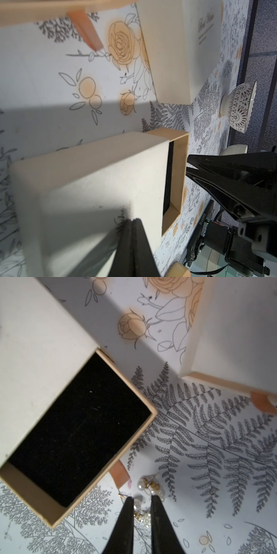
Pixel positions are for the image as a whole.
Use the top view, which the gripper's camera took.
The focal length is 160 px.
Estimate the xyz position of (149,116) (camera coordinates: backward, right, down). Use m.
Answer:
(-0.158, 0.011, -0.021)

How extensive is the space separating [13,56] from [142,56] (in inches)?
3.73

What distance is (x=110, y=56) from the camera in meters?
0.106

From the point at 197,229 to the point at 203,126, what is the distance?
0.908 ft

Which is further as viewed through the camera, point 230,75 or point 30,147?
point 230,75

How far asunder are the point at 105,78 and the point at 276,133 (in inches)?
26.41

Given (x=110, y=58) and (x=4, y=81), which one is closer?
(x=4, y=81)

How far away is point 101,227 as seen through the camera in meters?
0.077

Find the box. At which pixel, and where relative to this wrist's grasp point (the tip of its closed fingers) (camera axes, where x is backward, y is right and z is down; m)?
[98, 179], offset (0.025, -0.013, -0.033)

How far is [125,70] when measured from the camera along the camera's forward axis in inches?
4.67

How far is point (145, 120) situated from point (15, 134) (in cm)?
10.6

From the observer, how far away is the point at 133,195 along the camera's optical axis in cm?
9.3

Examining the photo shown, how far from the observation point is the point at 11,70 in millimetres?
65

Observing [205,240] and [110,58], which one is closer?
[110,58]

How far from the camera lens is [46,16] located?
0.223ft

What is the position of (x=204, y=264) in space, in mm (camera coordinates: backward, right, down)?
(-420, 171, 309)

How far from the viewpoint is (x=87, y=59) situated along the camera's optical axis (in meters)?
0.093

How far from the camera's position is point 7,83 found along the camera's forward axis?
0.064m
